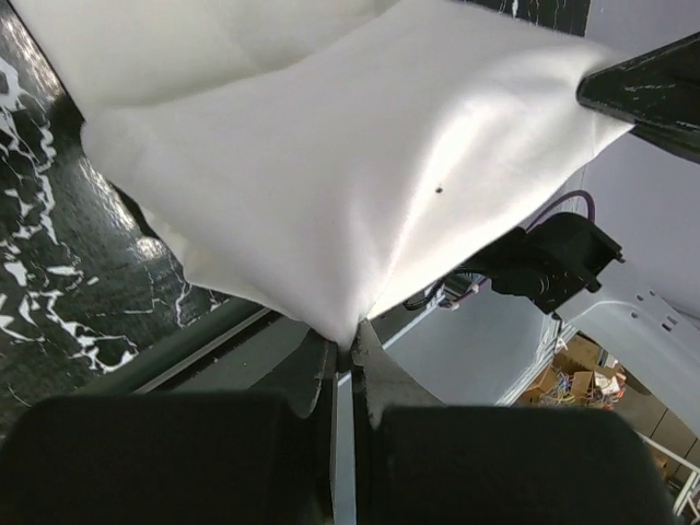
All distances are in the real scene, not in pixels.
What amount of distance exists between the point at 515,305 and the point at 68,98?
64.6cm

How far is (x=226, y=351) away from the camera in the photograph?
33.4cm

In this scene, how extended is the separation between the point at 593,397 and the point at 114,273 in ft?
12.918

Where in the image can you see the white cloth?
[328,175]

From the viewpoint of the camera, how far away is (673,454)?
3.602 m

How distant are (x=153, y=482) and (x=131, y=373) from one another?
297 millimetres

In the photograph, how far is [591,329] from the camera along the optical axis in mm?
377

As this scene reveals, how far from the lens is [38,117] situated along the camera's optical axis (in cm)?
20.1

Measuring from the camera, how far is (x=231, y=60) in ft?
0.785

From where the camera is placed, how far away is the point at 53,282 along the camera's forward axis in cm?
23.3

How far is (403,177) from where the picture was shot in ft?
0.524

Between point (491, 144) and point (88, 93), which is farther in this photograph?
point (88, 93)

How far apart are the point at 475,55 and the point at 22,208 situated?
23.5 cm

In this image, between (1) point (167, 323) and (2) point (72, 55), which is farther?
(1) point (167, 323)

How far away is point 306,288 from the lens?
131 millimetres

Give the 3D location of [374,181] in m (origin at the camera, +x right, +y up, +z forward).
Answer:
(0.009, 0.032, 0.161)

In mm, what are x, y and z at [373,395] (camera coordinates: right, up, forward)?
(4, -23, 75)

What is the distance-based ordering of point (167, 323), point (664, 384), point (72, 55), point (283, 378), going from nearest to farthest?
point (283, 378) → point (72, 55) → point (167, 323) → point (664, 384)
